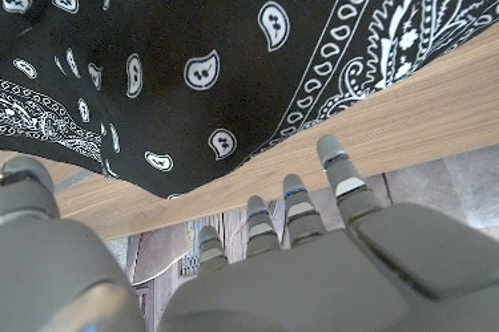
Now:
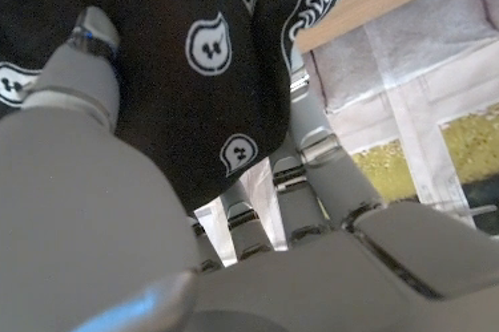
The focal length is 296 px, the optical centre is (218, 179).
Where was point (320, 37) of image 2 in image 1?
[393, 164]
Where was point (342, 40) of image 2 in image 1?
[418, 169]
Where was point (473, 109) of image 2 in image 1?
out of view
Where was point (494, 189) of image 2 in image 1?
out of view
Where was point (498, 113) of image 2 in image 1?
out of view
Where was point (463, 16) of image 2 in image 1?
out of view
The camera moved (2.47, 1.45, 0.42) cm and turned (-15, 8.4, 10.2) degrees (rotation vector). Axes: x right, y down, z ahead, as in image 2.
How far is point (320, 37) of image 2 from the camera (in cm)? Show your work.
Same point in image 1: (393, 164)
Lens distortion: small, but non-square pixels can throw off triangulation
Depth ~ 40.8 cm
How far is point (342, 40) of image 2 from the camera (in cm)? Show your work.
Same point in image 1: (418, 169)
Lens distortion: small, but non-square pixels can throw off triangulation
Depth ~ 41.5 cm
